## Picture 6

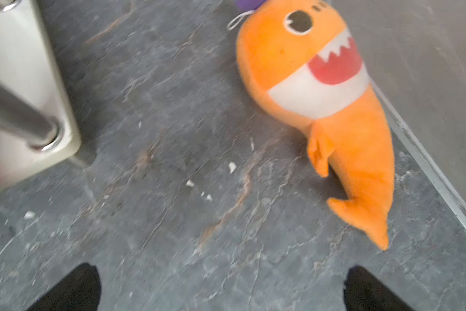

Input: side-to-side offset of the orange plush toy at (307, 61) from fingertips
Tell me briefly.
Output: Estimate: 7.3 cm right.
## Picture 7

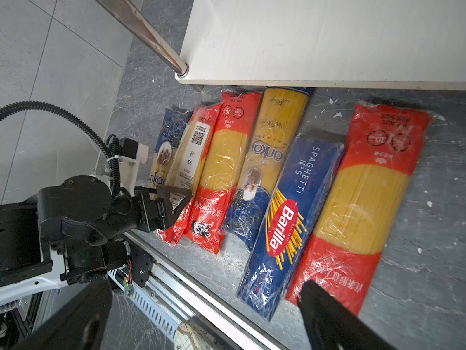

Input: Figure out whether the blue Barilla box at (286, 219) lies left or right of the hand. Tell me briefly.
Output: Right, that's it.
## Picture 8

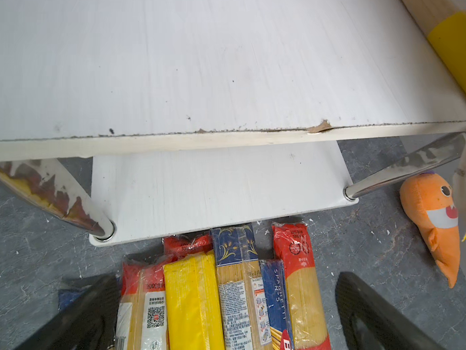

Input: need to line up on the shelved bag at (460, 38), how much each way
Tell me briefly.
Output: I'd say 19.6 cm right and 8.8 cm up.
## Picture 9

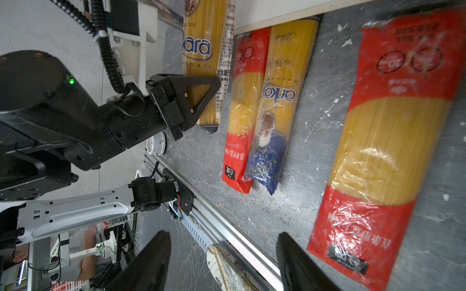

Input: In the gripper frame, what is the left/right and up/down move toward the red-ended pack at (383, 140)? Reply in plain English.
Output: 17.6 cm right and 1.2 cm up to line up with the red-ended pack at (383, 140).
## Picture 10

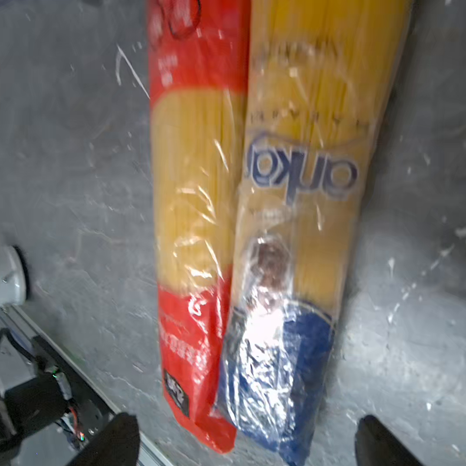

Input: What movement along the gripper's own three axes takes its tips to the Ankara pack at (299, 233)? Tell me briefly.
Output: 2.6 cm right, 3.7 cm up and 6.4 cm forward.
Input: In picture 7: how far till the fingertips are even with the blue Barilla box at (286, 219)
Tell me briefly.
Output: 16.8 cm more.
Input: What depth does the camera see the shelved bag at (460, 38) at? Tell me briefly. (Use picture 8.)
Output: The shelved bag at (460, 38) sits about 18.7 cm away.
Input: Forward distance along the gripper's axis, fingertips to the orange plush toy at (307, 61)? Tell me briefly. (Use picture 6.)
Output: 15.0 cm in the pointing direction.
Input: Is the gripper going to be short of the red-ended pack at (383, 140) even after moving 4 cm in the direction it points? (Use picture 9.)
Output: yes
